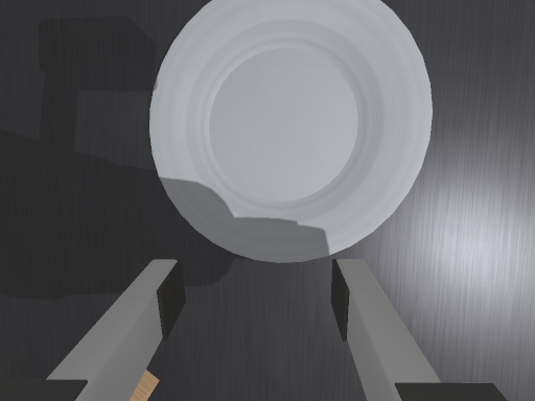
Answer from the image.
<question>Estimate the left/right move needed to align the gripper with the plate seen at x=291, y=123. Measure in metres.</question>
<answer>right: 0.018 m</answer>
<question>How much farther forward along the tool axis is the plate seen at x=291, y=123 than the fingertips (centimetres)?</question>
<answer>around 6.3 cm</answer>
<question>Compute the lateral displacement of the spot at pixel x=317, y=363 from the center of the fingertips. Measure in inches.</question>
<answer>right: 1.5 in</answer>
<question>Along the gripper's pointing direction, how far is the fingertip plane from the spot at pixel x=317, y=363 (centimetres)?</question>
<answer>around 3.3 cm</answer>
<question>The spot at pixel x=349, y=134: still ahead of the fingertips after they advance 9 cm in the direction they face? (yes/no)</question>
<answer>no</answer>
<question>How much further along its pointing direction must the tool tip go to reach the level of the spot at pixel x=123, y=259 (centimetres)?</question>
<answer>around 7.3 cm</answer>
